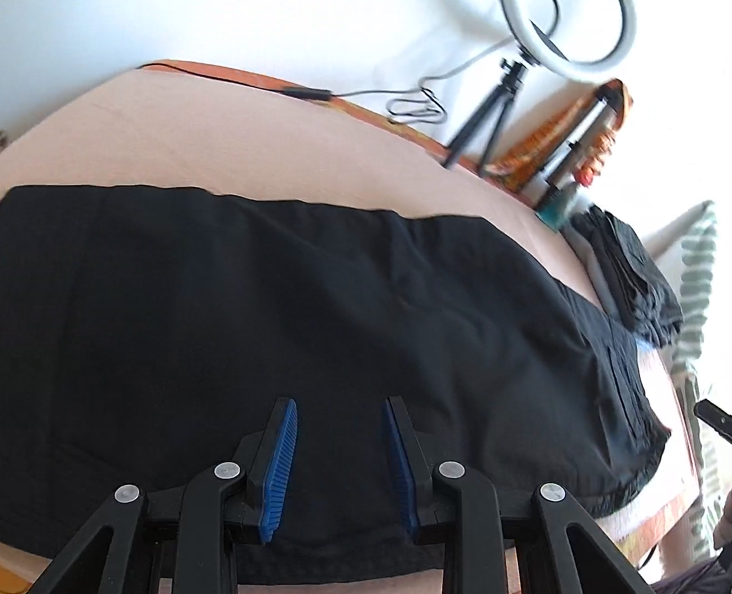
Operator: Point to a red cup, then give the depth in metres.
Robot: No red cup in view, so I can't say.
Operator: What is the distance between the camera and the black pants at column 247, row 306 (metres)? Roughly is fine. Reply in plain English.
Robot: It's roughly 0.16 metres from the lens.
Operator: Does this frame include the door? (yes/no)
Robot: no
